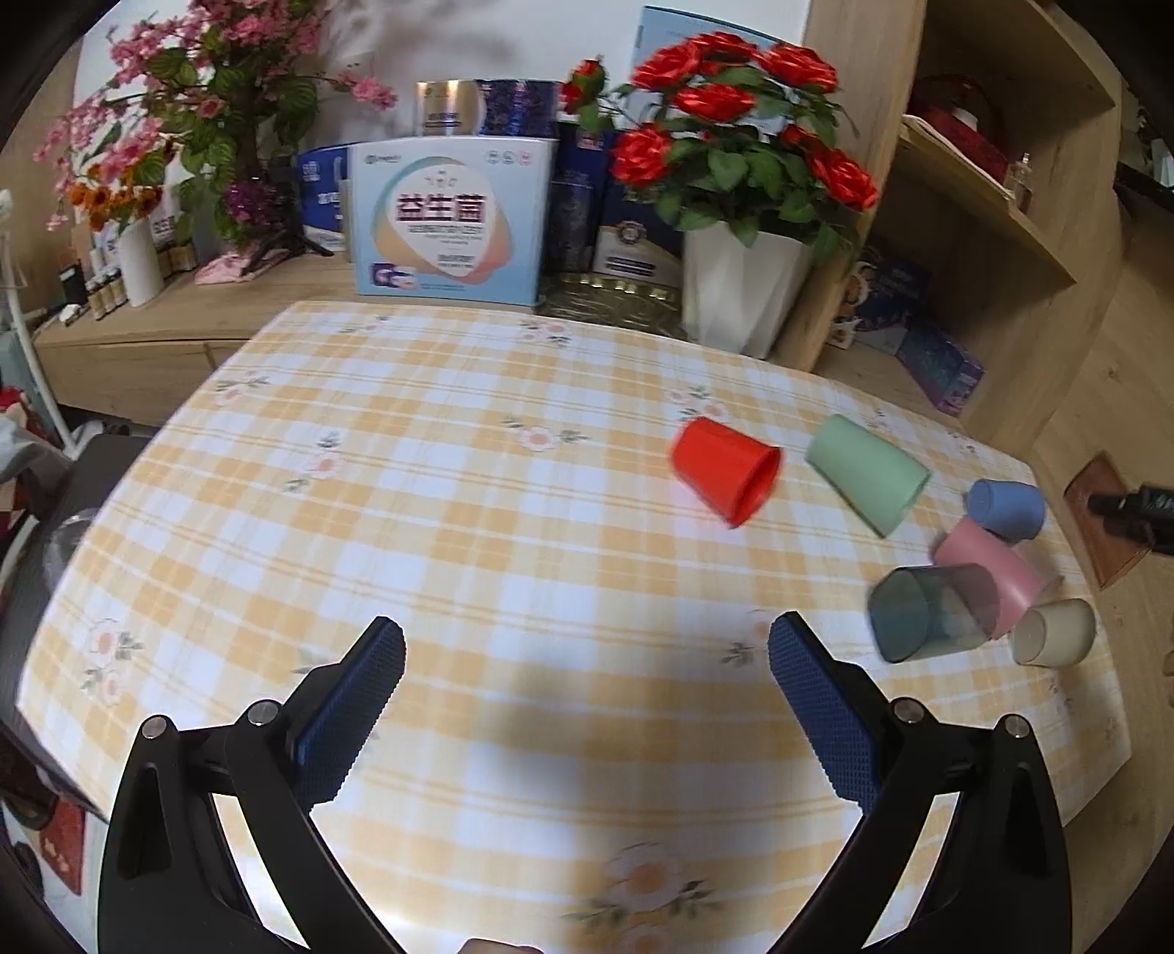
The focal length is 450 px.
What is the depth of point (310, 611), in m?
0.224
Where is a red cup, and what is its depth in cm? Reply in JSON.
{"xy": [723, 469], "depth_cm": 29.3}
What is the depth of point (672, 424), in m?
0.396
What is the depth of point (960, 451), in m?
0.489
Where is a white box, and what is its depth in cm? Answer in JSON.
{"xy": [448, 221], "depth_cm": 49.9}
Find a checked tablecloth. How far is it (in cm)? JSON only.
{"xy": [439, 514], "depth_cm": 29.0}
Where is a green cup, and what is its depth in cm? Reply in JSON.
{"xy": [866, 473], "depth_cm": 32.3}
